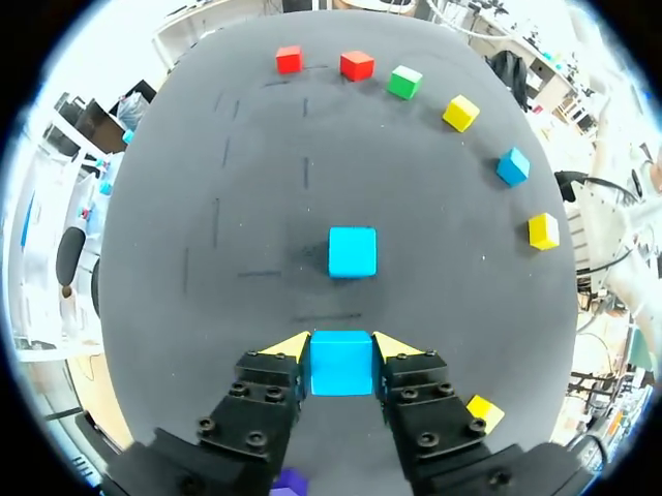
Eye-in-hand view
The breadth of the small bright blue cube at x=353, y=245 is about 0.030 metres.
The distance between the lens and the green cube at x=405, y=80 is 0.179 metres.
Of the yellow cube at x=460, y=113 and the small bright blue cube at x=353, y=245, the one in front from the camera's view is the small bright blue cube.
